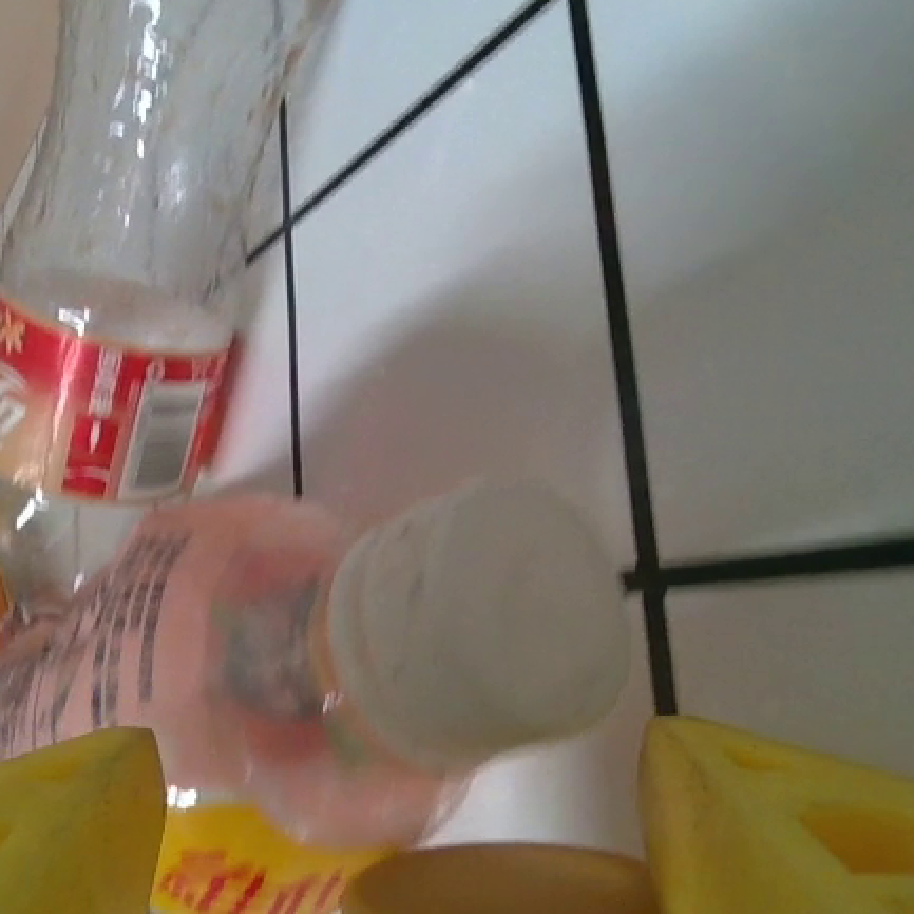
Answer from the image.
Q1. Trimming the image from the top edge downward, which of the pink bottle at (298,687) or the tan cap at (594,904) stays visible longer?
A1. the tan cap

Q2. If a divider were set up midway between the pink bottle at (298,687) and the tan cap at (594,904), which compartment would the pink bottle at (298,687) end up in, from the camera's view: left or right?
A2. left

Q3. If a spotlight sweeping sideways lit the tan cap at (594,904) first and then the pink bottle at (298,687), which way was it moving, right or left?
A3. left

